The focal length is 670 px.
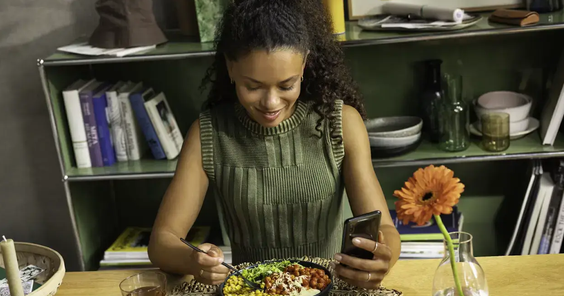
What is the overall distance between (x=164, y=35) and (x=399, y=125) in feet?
2.81

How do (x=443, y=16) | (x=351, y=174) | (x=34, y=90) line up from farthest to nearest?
(x=34, y=90), (x=443, y=16), (x=351, y=174)

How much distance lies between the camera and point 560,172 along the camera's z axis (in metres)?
2.18

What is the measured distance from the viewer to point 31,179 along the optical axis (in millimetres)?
2700

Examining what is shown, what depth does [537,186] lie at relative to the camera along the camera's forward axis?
2.24 meters

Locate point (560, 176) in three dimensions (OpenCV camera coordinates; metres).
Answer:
(0.92, 0.09, 2.18)

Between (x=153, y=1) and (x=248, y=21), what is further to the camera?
(x=153, y=1)

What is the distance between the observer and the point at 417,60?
2.37 meters

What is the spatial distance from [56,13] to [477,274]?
1.92 metres

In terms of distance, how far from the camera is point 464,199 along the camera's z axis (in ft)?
8.33

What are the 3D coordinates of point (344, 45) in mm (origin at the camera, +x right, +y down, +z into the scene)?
(191, -315, 2037)

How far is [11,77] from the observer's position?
2549mm

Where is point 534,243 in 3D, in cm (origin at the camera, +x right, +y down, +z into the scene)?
(87, 33, 226)

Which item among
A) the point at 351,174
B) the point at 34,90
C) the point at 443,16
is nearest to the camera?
the point at 351,174

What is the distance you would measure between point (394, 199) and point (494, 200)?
381mm

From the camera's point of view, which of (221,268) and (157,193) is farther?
(157,193)

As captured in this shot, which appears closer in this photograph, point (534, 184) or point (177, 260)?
point (177, 260)

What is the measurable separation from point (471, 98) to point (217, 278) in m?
1.41

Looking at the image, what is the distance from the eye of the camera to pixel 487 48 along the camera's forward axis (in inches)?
91.7

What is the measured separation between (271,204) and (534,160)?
1.05 metres

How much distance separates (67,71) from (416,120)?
3.98ft

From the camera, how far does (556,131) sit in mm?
2125

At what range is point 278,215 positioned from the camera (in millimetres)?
1729
